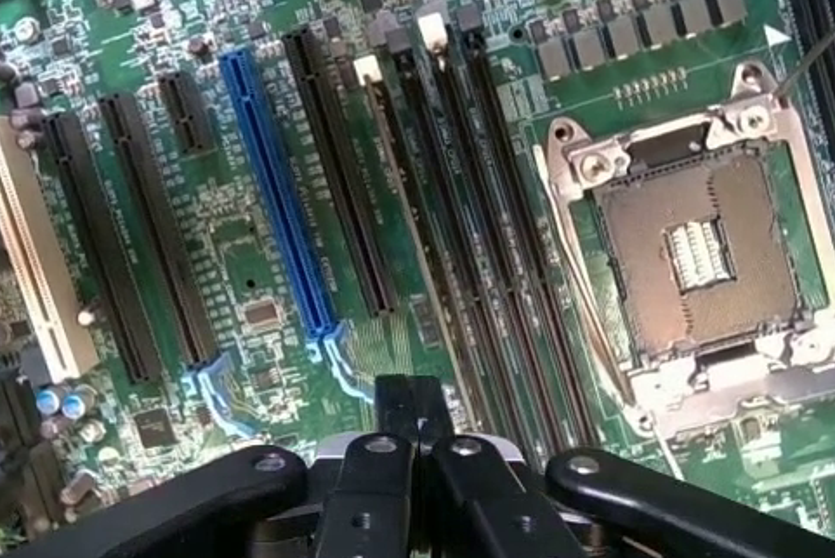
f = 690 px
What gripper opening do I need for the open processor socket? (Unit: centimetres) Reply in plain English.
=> Something like 7.7 cm.
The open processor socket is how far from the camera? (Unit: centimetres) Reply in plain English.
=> Estimated at 20.6 cm.
